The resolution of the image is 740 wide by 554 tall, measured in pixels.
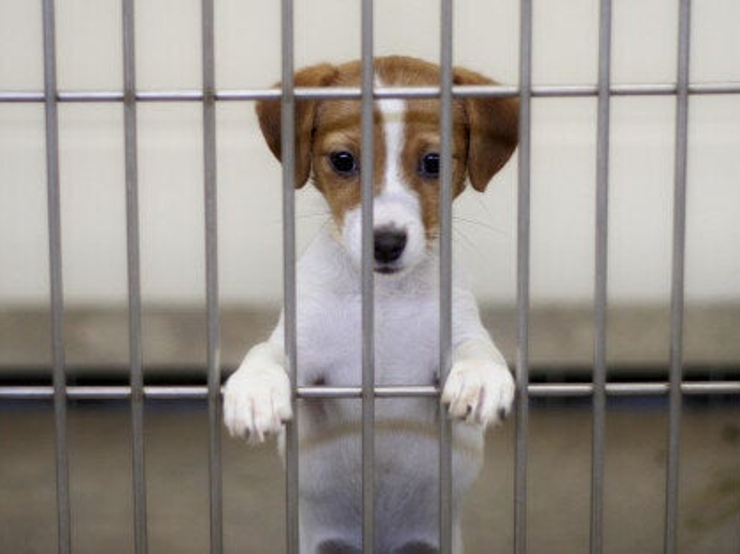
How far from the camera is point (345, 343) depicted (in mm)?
1700

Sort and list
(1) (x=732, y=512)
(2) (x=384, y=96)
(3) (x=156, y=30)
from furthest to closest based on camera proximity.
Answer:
(3) (x=156, y=30)
(1) (x=732, y=512)
(2) (x=384, y=96)

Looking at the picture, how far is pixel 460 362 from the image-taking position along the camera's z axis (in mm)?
1412

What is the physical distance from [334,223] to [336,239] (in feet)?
0.13

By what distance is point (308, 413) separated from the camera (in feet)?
5.68

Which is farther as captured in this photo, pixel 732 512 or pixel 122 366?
pixel 122 366

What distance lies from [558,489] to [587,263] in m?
0.90

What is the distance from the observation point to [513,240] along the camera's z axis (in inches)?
135

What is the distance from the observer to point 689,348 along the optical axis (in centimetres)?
340

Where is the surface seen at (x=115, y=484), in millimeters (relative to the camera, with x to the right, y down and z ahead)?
(-479, 391, 2766)

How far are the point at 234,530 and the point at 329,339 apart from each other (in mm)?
961

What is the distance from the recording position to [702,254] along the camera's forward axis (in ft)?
11.7

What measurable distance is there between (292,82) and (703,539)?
155 cm

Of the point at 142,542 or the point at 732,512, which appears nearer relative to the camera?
the point at 142,542

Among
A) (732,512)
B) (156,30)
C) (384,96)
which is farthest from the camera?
(156,30)

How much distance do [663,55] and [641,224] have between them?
405mm

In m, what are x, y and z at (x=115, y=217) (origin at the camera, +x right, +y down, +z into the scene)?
(-0.60, -0.14, 3.46)

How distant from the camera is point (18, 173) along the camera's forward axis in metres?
3.58

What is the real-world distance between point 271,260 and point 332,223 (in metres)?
1.79

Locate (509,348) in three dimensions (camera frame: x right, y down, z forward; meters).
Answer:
(0.31, 0.16, 3.32)

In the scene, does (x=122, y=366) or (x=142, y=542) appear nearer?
(x=142, y=542)

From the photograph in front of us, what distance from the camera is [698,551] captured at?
2432 mm

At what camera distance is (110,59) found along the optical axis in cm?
338
